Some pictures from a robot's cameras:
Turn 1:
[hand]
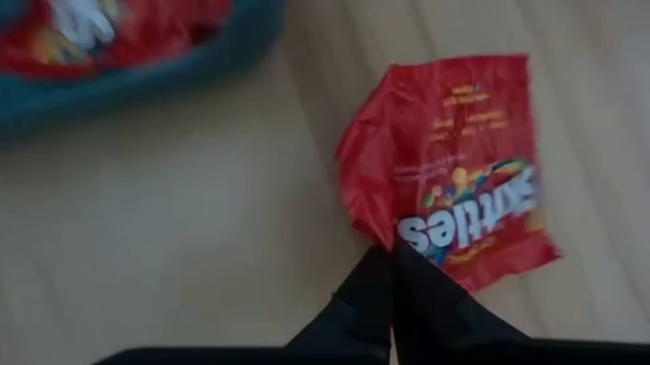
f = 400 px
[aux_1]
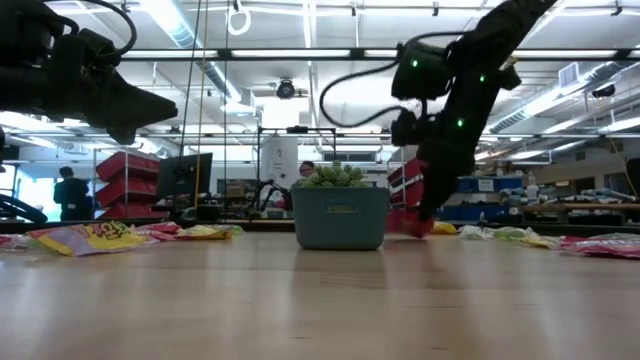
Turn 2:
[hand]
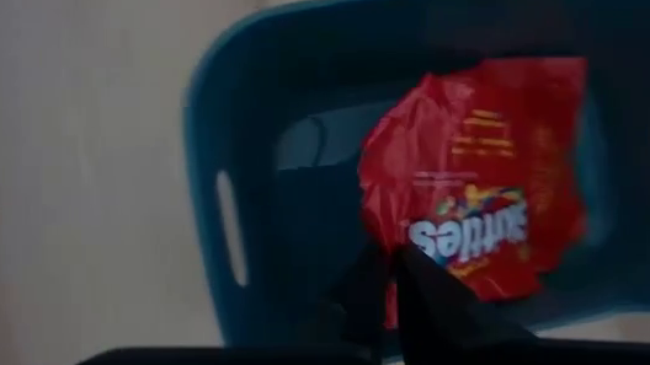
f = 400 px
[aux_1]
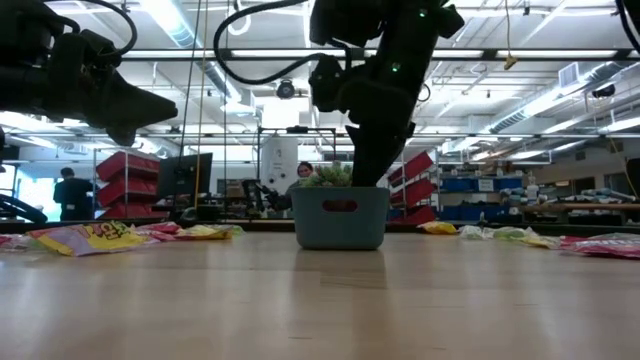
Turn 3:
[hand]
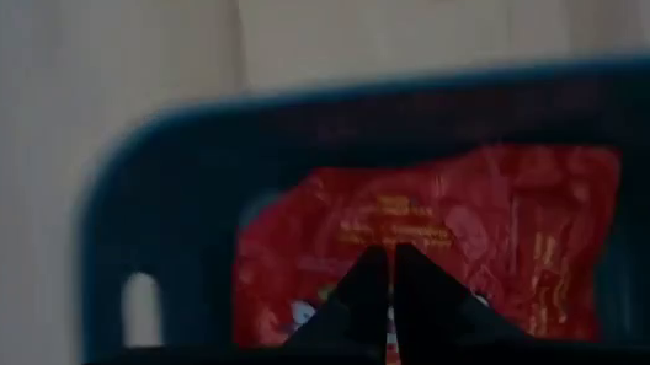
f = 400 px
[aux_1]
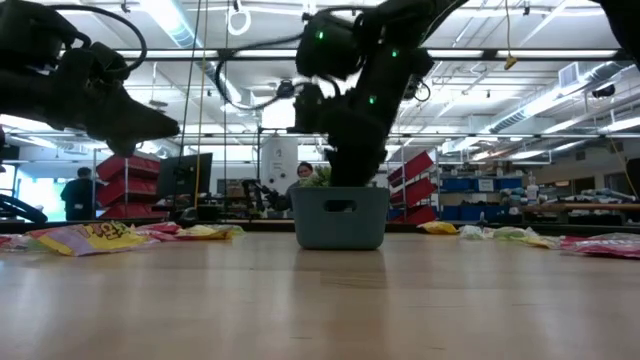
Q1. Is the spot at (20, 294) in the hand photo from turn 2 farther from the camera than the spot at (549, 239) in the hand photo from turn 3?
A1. yes

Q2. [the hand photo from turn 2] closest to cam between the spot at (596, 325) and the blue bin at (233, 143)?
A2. blue bin at (233, 143)

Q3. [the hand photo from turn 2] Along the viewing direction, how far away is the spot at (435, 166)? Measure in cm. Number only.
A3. 12.1

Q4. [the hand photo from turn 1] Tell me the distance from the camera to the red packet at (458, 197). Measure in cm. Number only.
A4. 11.9

